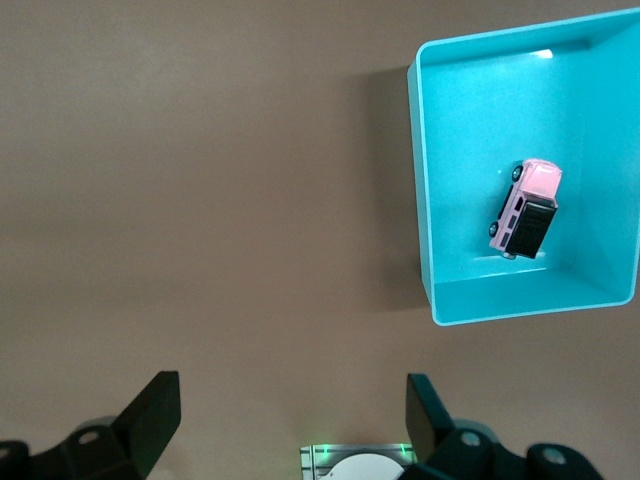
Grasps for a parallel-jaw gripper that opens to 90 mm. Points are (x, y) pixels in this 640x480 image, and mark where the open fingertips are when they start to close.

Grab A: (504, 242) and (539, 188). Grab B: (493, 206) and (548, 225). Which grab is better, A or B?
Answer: B

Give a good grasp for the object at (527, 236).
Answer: [[493, 200], [554, 219]]

